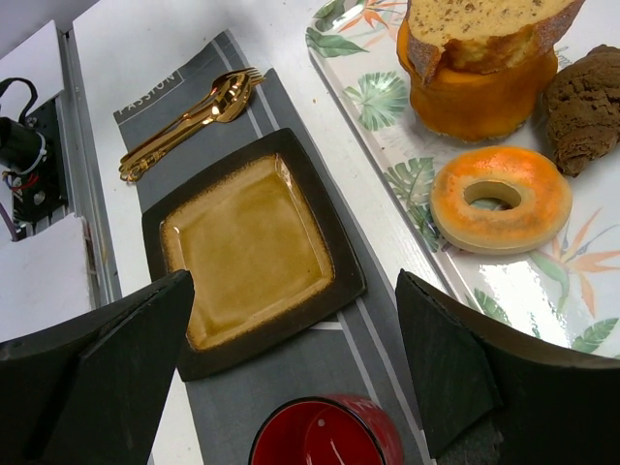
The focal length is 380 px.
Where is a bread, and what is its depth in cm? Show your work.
Pixel: (472, 36)
Edge pixels: (409, 41), (556, 41)
Apparent size = 556 - 409 = 147 px
Physical size ≈ 9.1 cm
Depth = focal length × physical size / apparent size = 380 × 9.1 / 147 = 23.5 cm
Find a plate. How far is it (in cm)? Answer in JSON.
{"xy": [253, 225], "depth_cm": 38.3}
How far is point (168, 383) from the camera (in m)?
0.123
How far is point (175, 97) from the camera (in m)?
0.482
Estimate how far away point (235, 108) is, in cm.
43.2
